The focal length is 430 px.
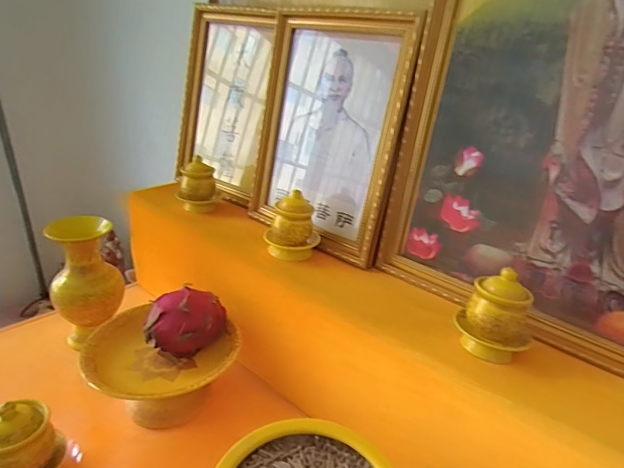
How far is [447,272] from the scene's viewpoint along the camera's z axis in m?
0.571

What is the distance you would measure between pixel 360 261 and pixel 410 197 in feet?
0.382

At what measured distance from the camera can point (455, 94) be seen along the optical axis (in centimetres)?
52.9

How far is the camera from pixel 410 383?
1.611 feet

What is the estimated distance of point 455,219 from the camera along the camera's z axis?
1.818 ft

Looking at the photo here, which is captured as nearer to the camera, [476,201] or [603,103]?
[603,103]

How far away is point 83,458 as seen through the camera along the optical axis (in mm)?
541

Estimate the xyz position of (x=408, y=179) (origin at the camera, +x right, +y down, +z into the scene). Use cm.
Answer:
(13.3, -7.5, 58.4)

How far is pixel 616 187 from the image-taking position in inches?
17.26

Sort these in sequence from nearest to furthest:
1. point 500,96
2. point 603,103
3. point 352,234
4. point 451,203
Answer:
1. point 603,103
2. point 500,96
3. point 451,203
4. point 352,234

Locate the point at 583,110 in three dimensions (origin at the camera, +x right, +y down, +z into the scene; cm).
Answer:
(28.7, -13.0, 44.8)

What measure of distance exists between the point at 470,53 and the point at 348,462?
0.480 m

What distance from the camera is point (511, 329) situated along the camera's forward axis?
44.3 centimetres

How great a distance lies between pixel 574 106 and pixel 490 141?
0.302 ft

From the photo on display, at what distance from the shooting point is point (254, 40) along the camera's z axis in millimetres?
824

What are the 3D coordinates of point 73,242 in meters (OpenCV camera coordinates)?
(-0.364, 0.013, 0.663)

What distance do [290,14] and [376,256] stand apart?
0.407m

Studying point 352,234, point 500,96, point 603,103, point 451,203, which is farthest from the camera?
point 352,234

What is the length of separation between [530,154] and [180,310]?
0.476 meters

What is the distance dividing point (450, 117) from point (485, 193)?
0.105 m

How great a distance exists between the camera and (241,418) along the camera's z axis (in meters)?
0.604

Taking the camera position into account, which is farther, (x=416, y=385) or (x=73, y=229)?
(x=73, y=229)
